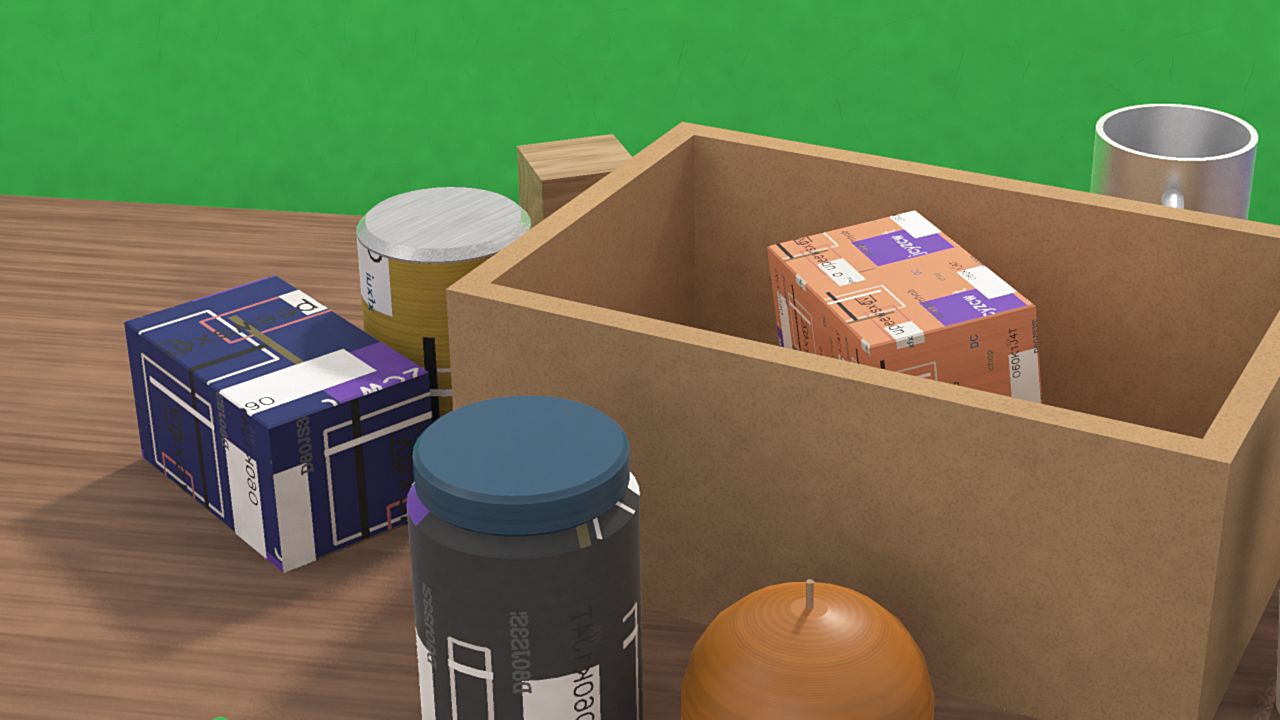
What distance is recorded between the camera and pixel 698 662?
0.701 metres

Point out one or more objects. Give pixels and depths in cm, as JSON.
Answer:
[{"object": "box", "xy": [279, 418], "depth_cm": 83.7}]

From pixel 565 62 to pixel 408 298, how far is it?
0.522 metres

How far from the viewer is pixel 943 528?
75.5cm

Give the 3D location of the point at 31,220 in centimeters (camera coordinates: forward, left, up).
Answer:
(118.8, 33.8, 7.8)

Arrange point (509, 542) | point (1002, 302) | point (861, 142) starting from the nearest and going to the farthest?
point (509, 542) → point (1002, 302) → point (861, 142)

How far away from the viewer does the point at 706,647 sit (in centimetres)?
70.1

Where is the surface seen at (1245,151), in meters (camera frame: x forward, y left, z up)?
(0.982, -0.278, 0.096)

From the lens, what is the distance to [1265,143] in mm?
1321

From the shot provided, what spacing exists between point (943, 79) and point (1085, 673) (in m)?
0.653

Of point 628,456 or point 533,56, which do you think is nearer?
point 628,456

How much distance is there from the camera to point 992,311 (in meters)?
0.792

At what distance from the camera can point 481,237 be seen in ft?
2.907

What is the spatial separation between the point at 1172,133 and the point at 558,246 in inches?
13.69

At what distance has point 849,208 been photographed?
93.8 centimetres

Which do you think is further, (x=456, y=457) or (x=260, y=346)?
(x=260, y=346)

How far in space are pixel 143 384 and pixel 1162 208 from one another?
437 millimetres

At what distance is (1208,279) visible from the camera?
0.872 meters
